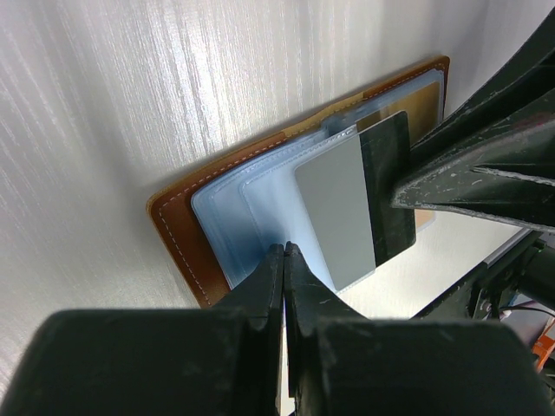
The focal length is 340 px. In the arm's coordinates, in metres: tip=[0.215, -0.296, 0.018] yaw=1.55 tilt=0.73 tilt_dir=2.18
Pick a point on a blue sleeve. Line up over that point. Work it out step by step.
Blue sleeve: pixel (260, 212)
Spot straight below the gripper: (273, 243)
Gap right in the picture: about -0.011 m
Gap up in the picture: about 0.023 m
Picture right, in the arm's axes = (cos(yaw), sin(yaw)) = (cos(1.55), sin(1.55)) = (0.021, 1.000)
Picture up, in the arm's axes = (-sin(yaw), cos(yaw)) = (-1.000, 0.021)
Move = gap right * picture right + gap up * picture up = -0.011 * (0.021, 1.000) + 0.023 * (-1.000, 0.021) = (-0.023, -0.011) m
New position = tip + move = (0.215, -0.296) + (-0.023, -0.011) = (0.192, -0.307) m
Length of the move = sqrt((-0.023)^2 + (-0.011)^2) = 0.025 m
Lined up before moving (within 0.02 m)? 0.025 >= 0.02, so no
